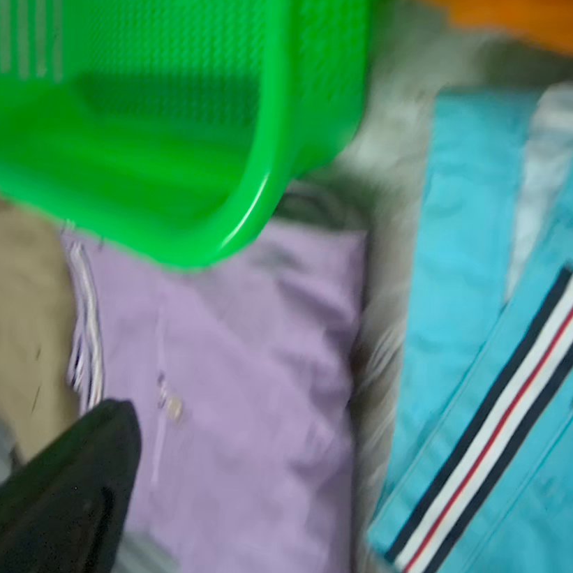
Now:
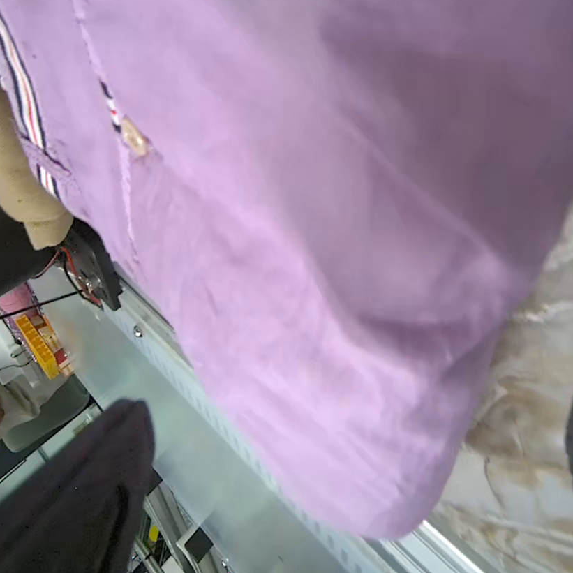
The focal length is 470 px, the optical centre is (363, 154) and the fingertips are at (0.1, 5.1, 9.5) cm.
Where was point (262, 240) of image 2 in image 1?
[245, 447]
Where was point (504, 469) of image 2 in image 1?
out of view
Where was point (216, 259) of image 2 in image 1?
[217, 470]
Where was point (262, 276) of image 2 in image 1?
[243, 470]
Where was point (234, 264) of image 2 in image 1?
[228, 469]
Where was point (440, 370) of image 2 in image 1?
[316, 488]
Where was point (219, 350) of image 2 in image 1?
[213, 537]
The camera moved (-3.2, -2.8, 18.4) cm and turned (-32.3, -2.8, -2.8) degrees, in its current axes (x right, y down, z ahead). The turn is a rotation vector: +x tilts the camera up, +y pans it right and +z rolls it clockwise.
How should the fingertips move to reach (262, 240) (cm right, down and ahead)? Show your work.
Match in image 1: (245, 447)
Lens distortion: small, but non-square pixels can throw off triangulation
Depth ≈ 11.7 cm
Right of the camera = (x - centre x) × depth / focal length = (262 - 363) × 11.7 / 470 = -2.5 cm
Down from the camera = (y - centre y) × depth / focal length = (240 - 154) × 11.7 / 470 = 2.1 cm
From the fingertips = (right, down, depth) - fingertips = (-2.5, 2.1, 11.7) - (0.1, 5.1, 9.5) = (-2.6, -3.0, 2.2) cm
Is that point where the fingertips would close? no
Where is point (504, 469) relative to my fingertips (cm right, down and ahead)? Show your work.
Match in image 1: out of view, so can't triangulate
Depth ≈ 15.2 cm
Right of the camera ≈ 4.6 cm
Down from the camera ≈ 9.5 cm
From the fingertips = (right, down, depth) - fingertips = (4.6, 9.5, 15.2) - (0.1, 5.1, 9.5) = (4.5, 4.4, 5.7) cm
Is that point where the fingertips would close? no
